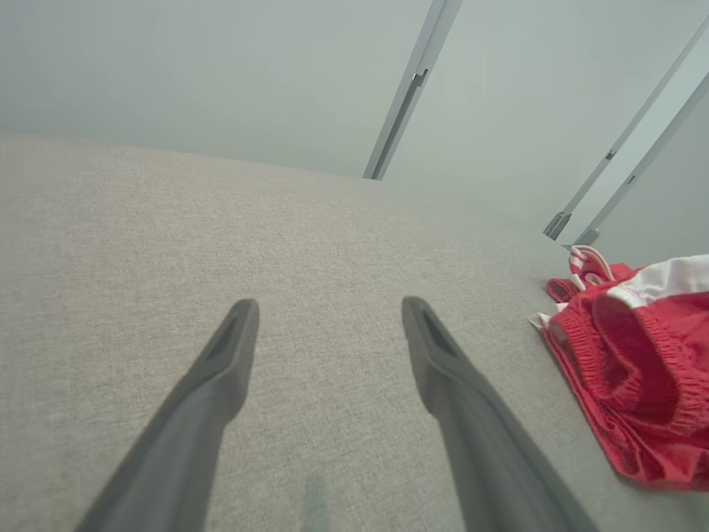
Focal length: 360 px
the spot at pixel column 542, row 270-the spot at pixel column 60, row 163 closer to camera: the spot at pixel column 60, row 163
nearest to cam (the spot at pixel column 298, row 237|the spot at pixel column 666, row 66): the spot at pixel column 298, row 237
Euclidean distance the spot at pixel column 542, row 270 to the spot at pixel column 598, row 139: 102.0 centimetres
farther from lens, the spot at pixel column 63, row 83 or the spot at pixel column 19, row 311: the spot at pixel column 63, row 83
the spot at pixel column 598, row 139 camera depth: 118.6 centimetres
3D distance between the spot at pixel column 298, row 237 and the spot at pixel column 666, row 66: 136.9 centimetres
